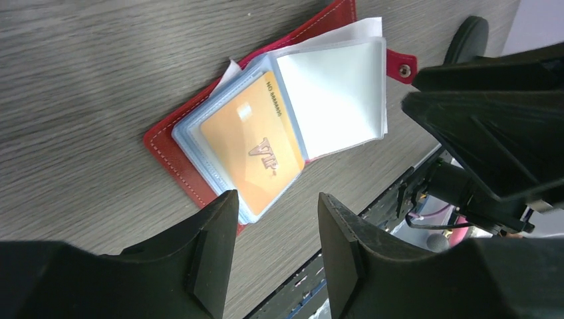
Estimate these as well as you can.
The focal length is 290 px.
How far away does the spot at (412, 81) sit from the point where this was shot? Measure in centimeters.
Around 19.1 centimeters
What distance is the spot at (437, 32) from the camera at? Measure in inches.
Around 12.7 inches
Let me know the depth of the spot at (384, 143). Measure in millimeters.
Around 339 millimeters
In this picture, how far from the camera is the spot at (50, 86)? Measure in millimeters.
Around 108 millimeters
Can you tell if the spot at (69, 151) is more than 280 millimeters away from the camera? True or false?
False
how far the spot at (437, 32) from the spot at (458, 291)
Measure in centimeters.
Around 36.2 centimeters
